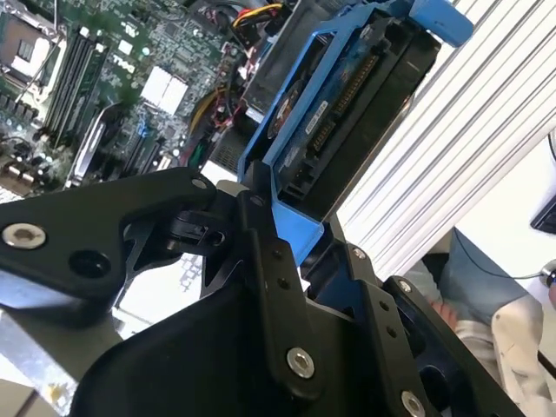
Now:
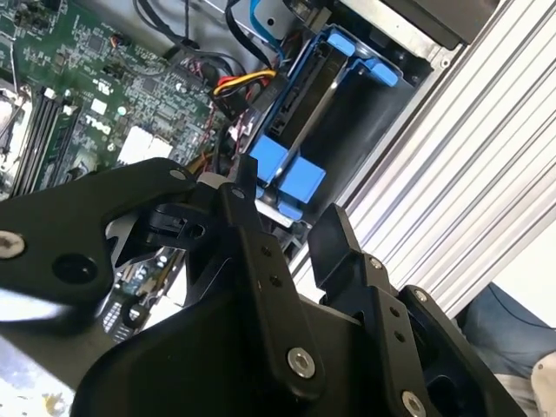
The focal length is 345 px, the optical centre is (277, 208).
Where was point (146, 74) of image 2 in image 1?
[168, 19]
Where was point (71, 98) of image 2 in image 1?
[101, 38]
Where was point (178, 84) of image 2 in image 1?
[195, 30]
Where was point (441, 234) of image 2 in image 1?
[415, 178]
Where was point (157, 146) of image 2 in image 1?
[175, 85]
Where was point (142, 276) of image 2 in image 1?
hidden
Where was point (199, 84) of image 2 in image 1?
[213, 31]
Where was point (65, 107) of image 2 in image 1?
[98, 44]
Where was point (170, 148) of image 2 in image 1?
[186, 87]
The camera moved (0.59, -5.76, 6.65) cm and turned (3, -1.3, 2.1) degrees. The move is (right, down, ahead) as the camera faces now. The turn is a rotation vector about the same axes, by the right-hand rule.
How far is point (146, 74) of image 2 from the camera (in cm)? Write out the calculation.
Same point in image 1: (168, 19)
Lens distortion: small
Corrected for the turn = (168, 19) rotated by (-3, 1.3, -2.1) degrees = (173, 47)
Disparity in x = 173 - 146 = 27 px
Pixels from centre = 173 - 277 = -104 px
Depth = (focal length × move right - pixels from centre × move ahead) / disparity = (345 × 0.59 - (-104) × 6.65) / 27 = (203.55 - (-691.6)) / 27 = 895.15 / 27 = 33.2 cm
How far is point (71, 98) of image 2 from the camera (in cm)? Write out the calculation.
Same point in image 1: (101, 38)
Lens distortion: small
Corrected for the turn = (101, 38) rotated by (-3, 1.3, -2.1) degrees = (109, 68)
Disparity in x = 109 - 71 = 38 px
Pixels from centre = 109 - 277 = -168 px
Depth = (focal length × move right - pixels from centre × move ahead) / disparity = (345 × 0.59 - (-168) × 6.65) / 38 = (203.55 - (-1117.2)) / 38 = 1320.75 / 38 = 34.8 cm
